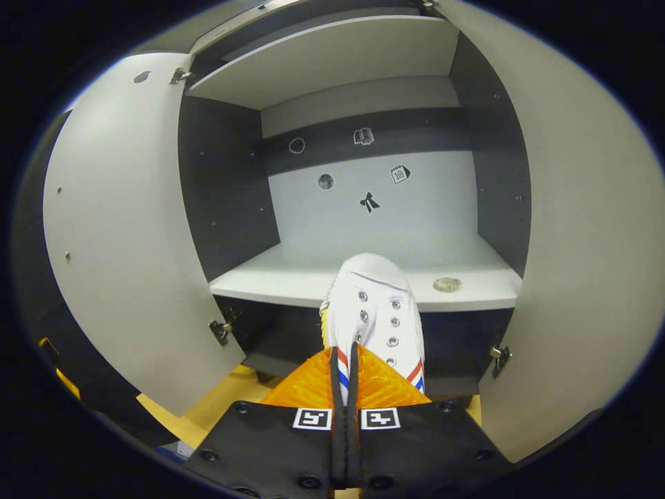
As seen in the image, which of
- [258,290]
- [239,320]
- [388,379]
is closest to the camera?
[388,379]

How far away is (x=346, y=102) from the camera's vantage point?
38.7 cm

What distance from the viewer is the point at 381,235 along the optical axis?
1.552 ft

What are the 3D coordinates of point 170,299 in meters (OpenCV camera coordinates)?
(-0.260, 0.086, 0.276)

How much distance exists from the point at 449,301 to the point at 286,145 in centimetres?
49.0

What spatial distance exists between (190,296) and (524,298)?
463 millimetres

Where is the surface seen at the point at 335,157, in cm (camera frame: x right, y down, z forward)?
(0.4, -22.5, 44.3)

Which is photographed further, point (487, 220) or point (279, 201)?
point (279, 201)

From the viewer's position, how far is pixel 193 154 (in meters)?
0.314

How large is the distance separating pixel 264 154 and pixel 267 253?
0.279 m

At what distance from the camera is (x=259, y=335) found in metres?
0.461

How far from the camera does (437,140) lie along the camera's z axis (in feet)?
1.178

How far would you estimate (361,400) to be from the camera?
76mm

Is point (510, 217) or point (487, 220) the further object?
point (487, 220)

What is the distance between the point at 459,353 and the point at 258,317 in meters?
0.432

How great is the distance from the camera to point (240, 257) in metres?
0.436

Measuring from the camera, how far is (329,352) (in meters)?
0.122

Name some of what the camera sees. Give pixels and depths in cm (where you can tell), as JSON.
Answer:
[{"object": "white canvas sneaker", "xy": [370, 305], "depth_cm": 15.3}, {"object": "shoe cabinet", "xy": [384, 48]}]
